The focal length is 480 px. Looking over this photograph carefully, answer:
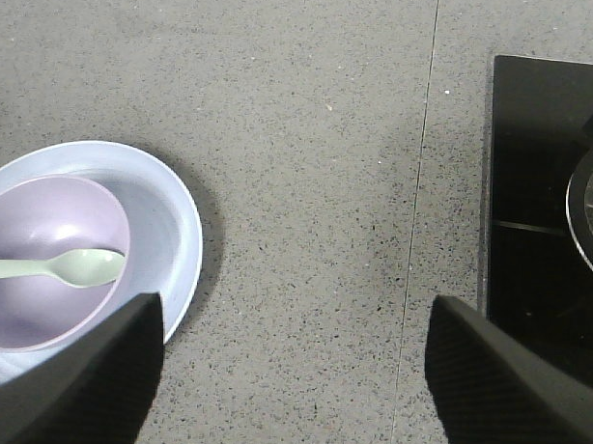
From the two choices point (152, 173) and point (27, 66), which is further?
point (27, 66)

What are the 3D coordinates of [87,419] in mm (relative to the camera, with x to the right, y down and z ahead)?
(-34, 32, 79)

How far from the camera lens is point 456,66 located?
47.7 cm

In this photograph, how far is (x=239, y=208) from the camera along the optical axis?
419 millimetres

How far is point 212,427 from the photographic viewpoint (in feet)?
1.120

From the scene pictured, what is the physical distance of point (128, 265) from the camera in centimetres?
34.5

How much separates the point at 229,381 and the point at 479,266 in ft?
0.699

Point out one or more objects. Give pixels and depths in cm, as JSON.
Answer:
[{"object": "plate", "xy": [174, 225], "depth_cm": 40.1}, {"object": "black hob", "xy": [546, 186], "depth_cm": 40.8}]

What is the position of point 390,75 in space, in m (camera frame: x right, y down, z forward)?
(0.095, -0.147, 0.477)

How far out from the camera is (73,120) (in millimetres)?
475

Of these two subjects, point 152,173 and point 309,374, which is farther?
point 152,173

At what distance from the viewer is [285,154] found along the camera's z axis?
1.449ft

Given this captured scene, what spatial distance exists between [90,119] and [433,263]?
0.353 meters

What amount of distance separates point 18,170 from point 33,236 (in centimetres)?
6.8

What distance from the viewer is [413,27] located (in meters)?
0.506

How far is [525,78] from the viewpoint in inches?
18.15

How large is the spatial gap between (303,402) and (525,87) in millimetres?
353

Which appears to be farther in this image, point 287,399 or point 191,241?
point 191,241
